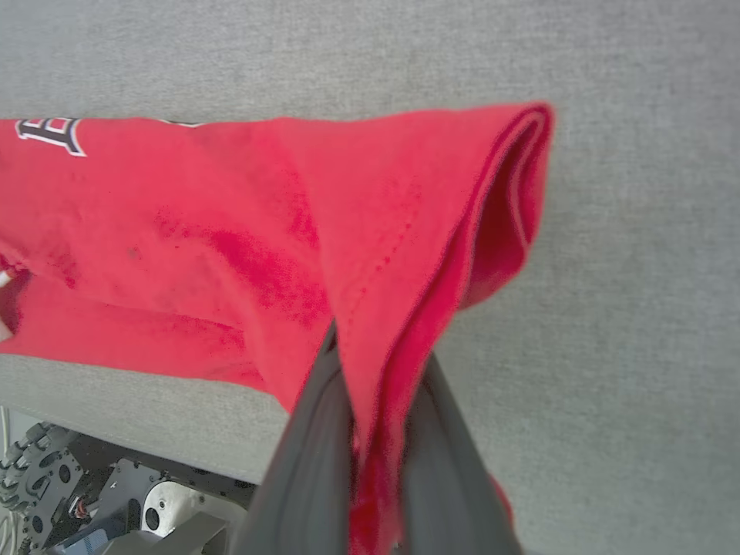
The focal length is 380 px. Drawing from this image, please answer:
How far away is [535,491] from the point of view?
0.151 metres

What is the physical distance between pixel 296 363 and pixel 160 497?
0.468 meters

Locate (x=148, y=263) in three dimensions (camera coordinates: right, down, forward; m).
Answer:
(-0.108, -0.007, 0.183)

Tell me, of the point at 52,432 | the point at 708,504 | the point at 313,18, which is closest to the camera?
the point at 708,504

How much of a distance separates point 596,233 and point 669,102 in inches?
2.11

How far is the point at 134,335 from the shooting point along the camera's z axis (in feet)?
0.667

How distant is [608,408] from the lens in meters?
0.142

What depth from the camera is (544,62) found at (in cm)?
14.4

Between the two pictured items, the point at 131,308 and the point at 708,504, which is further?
the point at 131,308

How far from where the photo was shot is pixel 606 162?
13.9cm

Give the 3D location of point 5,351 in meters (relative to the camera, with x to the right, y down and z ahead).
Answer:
(-0.240, 0.049, 0.241)

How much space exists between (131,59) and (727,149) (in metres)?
0.277

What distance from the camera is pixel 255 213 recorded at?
15.8 cm

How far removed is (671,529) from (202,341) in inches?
8.41

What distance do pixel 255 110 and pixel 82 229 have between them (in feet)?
0.378

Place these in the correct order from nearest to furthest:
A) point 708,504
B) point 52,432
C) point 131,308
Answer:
1. point 708,504
2. point 131,308
3. point 52,432

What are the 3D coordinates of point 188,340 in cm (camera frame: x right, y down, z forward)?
(-9.2, 3.2, 19.2)

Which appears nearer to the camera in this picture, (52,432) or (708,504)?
(708,504)

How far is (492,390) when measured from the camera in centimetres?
15.5

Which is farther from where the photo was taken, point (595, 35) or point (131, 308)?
point (131, 308)

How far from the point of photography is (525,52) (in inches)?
5.74

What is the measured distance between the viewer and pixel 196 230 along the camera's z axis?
0.566 ft

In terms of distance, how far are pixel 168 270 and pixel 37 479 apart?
1.872ft
